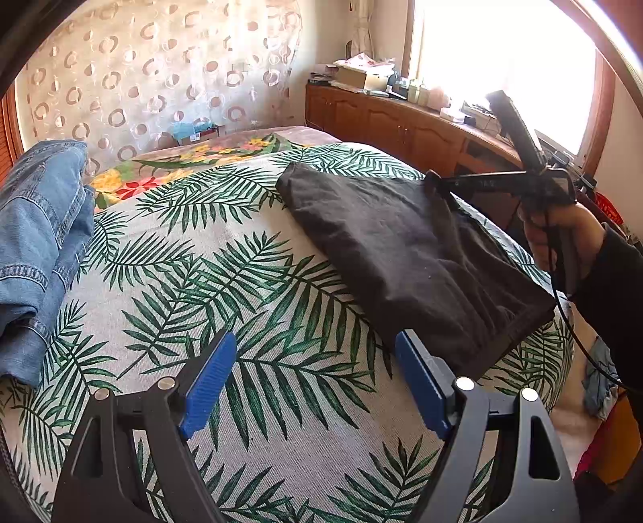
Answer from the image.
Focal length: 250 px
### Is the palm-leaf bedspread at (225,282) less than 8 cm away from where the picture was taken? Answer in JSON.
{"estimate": false}

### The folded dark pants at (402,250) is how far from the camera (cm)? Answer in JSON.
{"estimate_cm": 20.4}

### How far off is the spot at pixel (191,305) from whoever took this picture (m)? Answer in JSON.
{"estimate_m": 0.168}

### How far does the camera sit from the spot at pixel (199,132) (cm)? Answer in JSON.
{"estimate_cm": 141.6}

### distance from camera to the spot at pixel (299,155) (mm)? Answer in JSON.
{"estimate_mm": 364}

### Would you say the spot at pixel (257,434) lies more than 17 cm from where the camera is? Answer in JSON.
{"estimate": false}

